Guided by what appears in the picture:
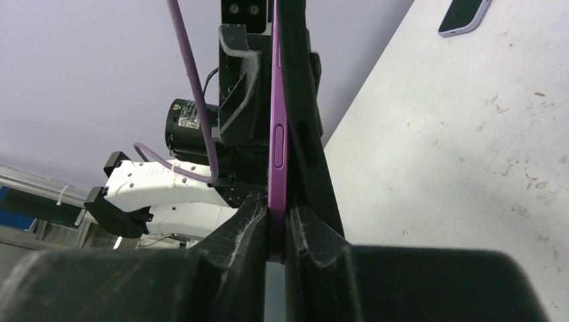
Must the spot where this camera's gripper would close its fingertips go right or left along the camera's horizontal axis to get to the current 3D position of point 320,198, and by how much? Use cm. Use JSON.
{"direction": "right", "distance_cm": 1.9}

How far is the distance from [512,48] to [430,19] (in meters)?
0.22

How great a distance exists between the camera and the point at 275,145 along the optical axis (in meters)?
0.13

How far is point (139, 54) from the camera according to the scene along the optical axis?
0.63 meters

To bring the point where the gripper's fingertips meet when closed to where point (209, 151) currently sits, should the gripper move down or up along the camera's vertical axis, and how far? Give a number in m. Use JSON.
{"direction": "up", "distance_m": 0.027}

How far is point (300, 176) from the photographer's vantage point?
129 millimetres

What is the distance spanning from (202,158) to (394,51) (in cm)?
51.9

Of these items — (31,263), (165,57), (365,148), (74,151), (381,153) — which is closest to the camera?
(31,263)

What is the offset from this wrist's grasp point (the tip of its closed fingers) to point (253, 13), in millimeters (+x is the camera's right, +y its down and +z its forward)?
(-23, -151, 112)

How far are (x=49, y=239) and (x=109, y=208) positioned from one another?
3064mm

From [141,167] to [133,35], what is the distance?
0.36 metres

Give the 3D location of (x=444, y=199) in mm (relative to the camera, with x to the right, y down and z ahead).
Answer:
(221, 53, 394)

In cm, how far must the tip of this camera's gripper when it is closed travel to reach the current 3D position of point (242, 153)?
17.4

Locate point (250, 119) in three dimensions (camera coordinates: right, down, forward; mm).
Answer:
(-20, -25, 181)

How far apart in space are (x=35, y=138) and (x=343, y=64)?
0.75 metres

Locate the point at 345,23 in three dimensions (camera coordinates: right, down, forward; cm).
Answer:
(14.9, -32.2, 67.8)

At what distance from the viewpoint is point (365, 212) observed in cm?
52.8

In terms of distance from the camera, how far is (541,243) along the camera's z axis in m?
0.28

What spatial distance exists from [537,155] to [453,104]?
15.2 centimetres

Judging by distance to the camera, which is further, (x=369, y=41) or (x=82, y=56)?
(x=369, y=41)

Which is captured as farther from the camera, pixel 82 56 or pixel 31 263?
pixel 82 56

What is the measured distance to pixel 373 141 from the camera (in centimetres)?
58.9

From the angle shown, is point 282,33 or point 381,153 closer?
point 282,33

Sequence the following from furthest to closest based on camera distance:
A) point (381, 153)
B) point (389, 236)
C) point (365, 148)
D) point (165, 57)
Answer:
point (165, 57), point (365, 148), point (381, 153), point (389, 236)

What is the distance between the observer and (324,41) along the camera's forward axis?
27.14 inches

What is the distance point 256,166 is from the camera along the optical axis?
324mm

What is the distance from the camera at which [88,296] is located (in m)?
0.03
